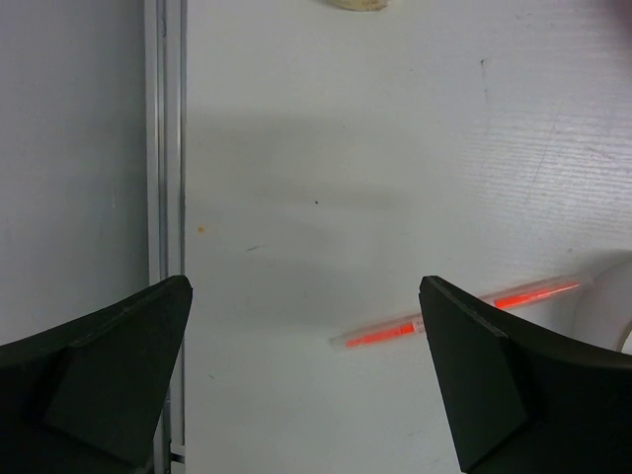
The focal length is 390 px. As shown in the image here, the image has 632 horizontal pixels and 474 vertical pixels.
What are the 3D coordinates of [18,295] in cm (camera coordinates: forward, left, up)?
(25.8, 20.4, -3.6)

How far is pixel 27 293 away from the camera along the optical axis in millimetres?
264

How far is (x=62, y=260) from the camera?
28.7 centimetres

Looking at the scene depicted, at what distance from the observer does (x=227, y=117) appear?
243 mm

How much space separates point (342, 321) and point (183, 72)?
18.9 cm

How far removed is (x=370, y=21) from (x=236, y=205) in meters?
0.135

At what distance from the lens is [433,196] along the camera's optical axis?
223 mm

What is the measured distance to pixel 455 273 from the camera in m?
0.228

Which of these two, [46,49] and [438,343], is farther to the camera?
[46,49]

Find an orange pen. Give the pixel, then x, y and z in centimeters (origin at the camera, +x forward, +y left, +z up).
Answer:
(395, 331), at (24.1, -4.8, -5.6)

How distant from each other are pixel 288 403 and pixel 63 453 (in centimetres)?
20.9

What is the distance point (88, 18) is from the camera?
274 millimetres

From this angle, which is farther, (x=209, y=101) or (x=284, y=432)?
(x=284, y=432)

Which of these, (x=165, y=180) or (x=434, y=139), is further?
(x=165, y=180)

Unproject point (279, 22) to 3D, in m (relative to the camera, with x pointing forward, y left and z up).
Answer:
(0.224, 0.023, 0.129)

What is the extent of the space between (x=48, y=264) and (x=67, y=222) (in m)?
0.033

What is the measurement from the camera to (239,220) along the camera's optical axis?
254 millimetres

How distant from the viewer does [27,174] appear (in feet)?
0.829
